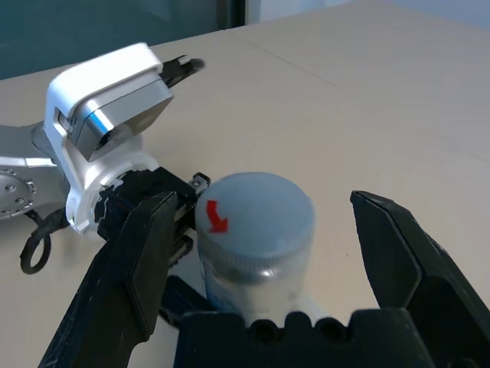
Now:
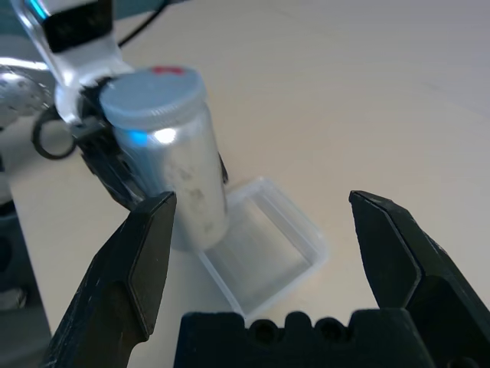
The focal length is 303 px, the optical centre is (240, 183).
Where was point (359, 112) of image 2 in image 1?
[383, 174]
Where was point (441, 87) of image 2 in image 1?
[466, 146]
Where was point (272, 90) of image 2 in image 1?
[279, 143]
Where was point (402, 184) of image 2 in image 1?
hidden
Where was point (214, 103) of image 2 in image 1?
[212, 158]
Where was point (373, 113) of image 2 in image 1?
[399, 175]
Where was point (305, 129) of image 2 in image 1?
[325, 196]
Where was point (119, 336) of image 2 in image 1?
on the gripper
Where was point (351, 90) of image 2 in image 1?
[369, 146]
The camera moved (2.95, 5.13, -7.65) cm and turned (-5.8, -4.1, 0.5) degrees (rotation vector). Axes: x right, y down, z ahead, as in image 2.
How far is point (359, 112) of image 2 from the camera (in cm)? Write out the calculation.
Match in image 1: (383, 174)
Lens distortion: small
Corrected for the turn = (383, 174) rotated by (5.8, 4.1, -0.5) degrees = (412, 141)
Disparity in x = 412 - 359 = 53 px
Pixels from centre = 412 - 240 = 172 px
Depth = (focal length · move right - pixels from centre · move ahead) / disparity = (303 · 2.95 - 172 · (-7.65)) / 53 = (893.85 - (-1315.8)) / 53 = 2209.65 / 53 = 41.7 cm
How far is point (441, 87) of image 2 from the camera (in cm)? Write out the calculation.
Match in image 1: (466, 146)
Lens distortion: small
Corrected for the turn = (466, 146) rotated by (5.8, 4.1, -0.5) degrees = (506, 109)
Disparity in x = 506 - 441 = 65 px
Pixels from centre = 506 - 240 = 266 px
Depth = (focal length · move right - pixels from centre · move ahead) / disparity = (303 · 2.95 - 266 · (-7.65)) / 65 = (893.85 - (-2034.9)) / 65 = 2928.75 / 65 = 45.1 cm
